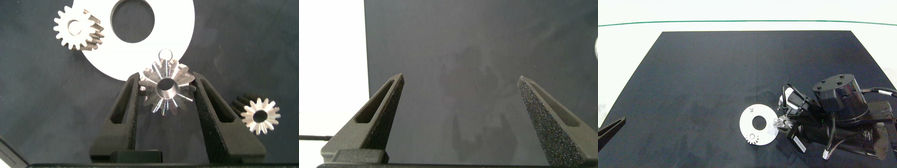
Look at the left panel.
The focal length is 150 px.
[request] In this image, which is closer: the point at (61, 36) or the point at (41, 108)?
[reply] The point at (61, 36).
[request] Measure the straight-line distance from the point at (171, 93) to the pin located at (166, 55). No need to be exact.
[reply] 8 cm.
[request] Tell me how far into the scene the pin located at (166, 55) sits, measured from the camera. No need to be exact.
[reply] 17 cm.
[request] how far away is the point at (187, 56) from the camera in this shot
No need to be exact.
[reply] 18 cm.
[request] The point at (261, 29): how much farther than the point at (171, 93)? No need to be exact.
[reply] 6 cm.
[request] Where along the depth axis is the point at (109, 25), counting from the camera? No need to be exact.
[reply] 17 cm.
